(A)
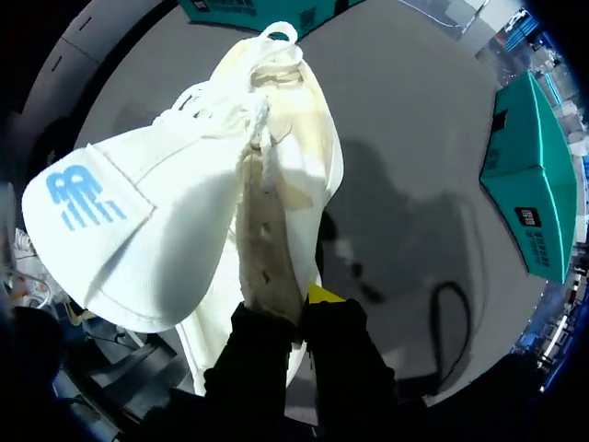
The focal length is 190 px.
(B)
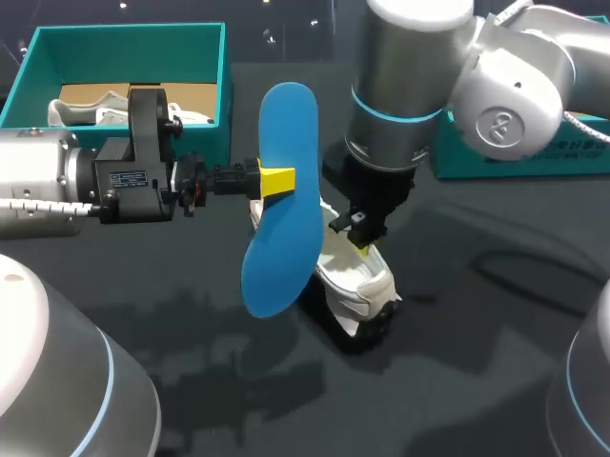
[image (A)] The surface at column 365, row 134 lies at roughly twenty-four centimetres from the camera.
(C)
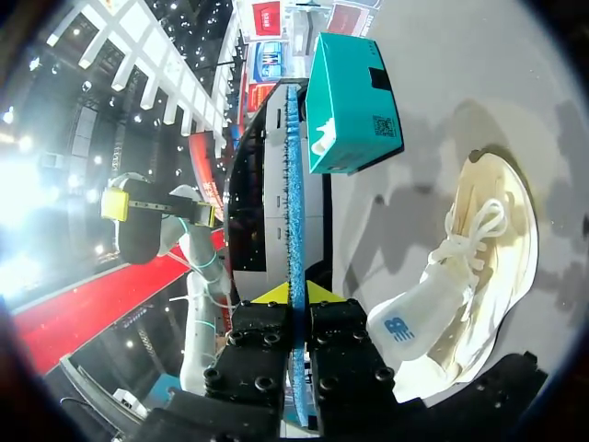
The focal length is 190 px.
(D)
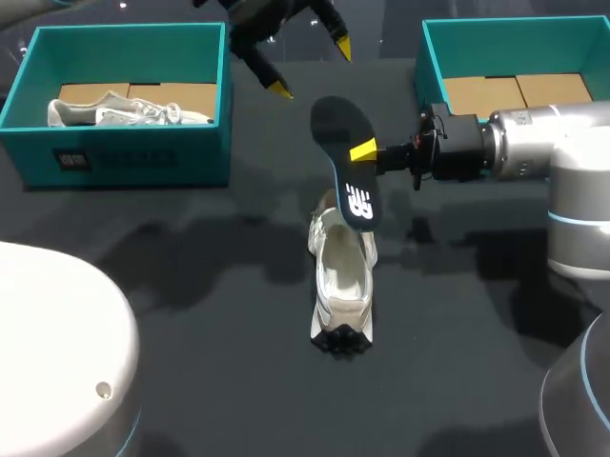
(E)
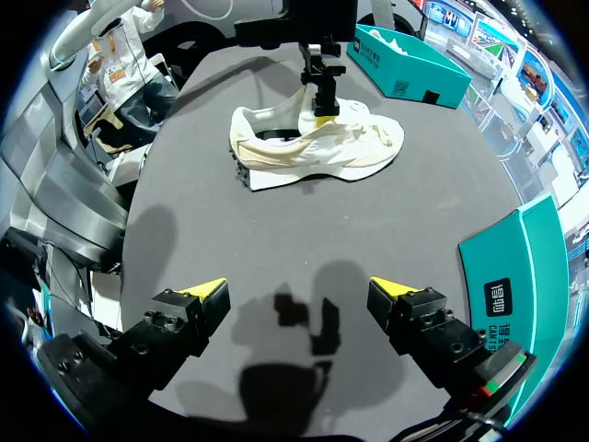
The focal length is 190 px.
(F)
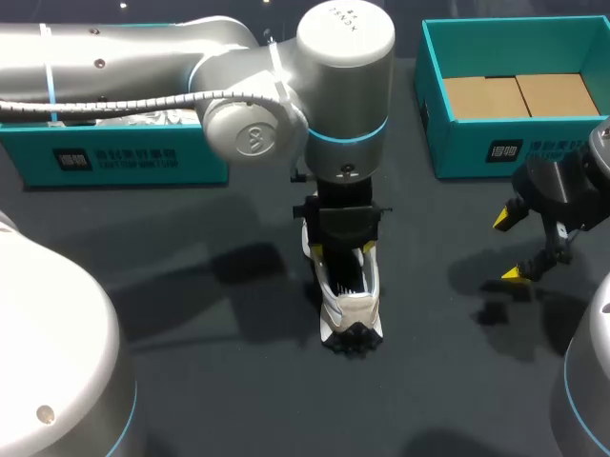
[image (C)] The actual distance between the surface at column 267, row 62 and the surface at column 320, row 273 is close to seven hundred one centimetres.
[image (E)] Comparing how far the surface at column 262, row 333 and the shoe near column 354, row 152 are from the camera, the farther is the shoe near column 354, row 152.
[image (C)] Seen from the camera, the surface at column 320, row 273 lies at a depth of two hundred sixty-four centimetres.
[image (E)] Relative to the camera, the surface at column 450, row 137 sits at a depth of thirty-six centimetres.
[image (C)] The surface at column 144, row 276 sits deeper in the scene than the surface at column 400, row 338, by four hundred two centimetres.
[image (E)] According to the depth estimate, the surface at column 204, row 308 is eight centimetres from the camera.
